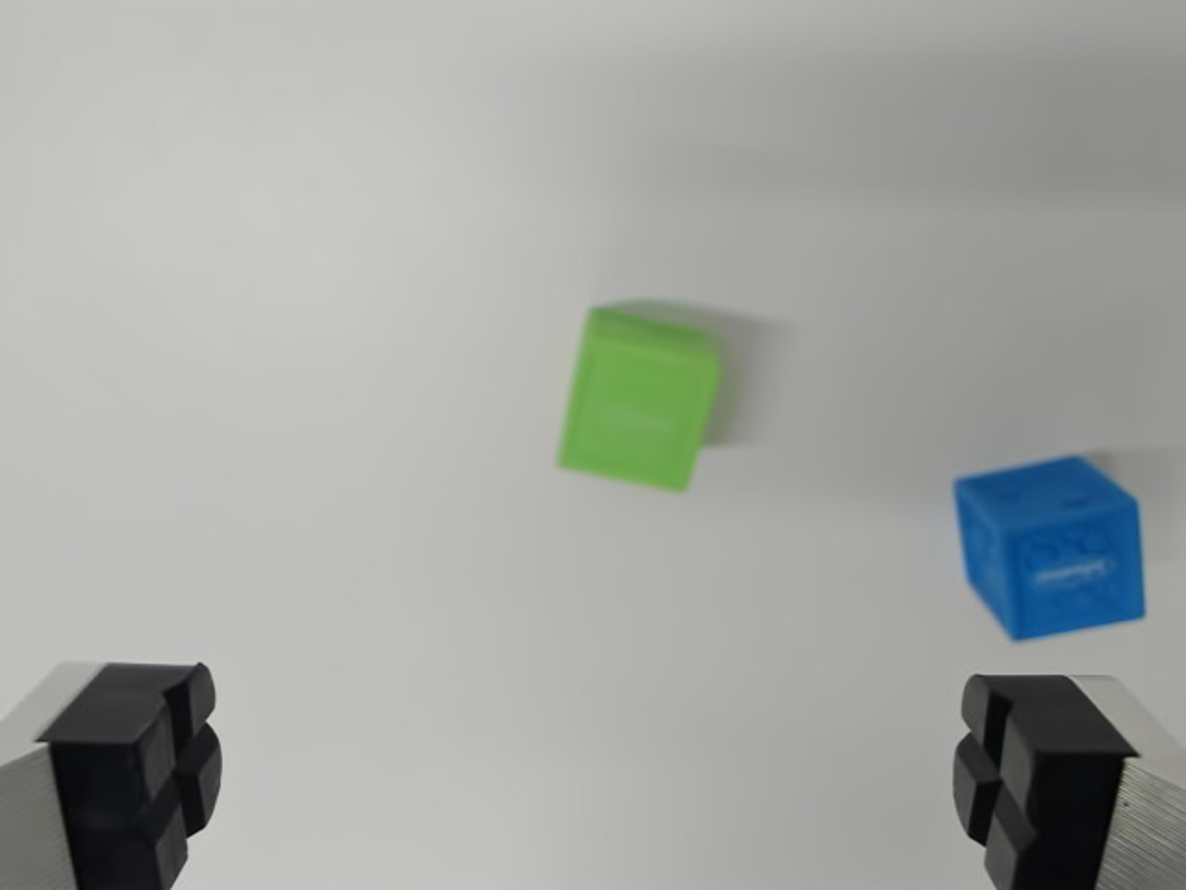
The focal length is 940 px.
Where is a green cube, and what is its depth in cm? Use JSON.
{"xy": [643, 388], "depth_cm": 36.1}
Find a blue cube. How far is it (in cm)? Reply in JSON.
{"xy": [1051, 529], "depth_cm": 37.4}
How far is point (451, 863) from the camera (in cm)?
50.2
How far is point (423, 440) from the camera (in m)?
0.43
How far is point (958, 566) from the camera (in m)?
0.44
